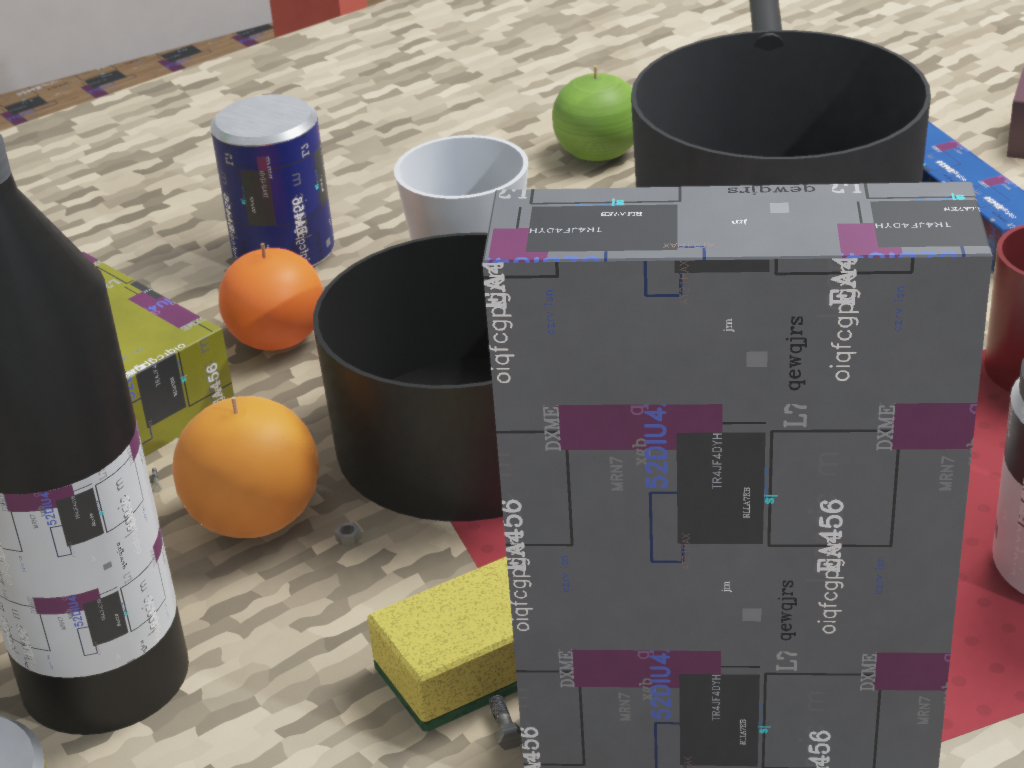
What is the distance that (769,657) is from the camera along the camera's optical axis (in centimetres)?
79.2

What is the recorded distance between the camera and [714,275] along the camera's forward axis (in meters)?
0.68

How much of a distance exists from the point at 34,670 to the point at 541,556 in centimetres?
28.5

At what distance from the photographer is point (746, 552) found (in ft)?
2.49

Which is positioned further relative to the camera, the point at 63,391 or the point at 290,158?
the point at 290,158

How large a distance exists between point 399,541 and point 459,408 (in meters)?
0.09

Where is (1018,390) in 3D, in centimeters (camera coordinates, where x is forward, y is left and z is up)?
(91.1, -25.8, -0.3)

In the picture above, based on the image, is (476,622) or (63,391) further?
(476,622)

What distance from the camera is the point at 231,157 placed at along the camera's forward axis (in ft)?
4.00

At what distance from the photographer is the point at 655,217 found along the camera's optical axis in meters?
0.71

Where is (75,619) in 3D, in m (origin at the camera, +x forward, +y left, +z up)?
(0.863, 0.211, -0.114)

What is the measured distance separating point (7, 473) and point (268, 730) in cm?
19.3

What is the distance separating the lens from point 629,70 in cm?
151.6

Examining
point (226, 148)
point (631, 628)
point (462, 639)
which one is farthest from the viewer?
point (226, 148)

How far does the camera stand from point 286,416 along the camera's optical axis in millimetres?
1008

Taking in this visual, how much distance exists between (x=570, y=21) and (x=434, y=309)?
0.56 meters

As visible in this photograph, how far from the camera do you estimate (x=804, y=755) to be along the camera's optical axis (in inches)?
32.48
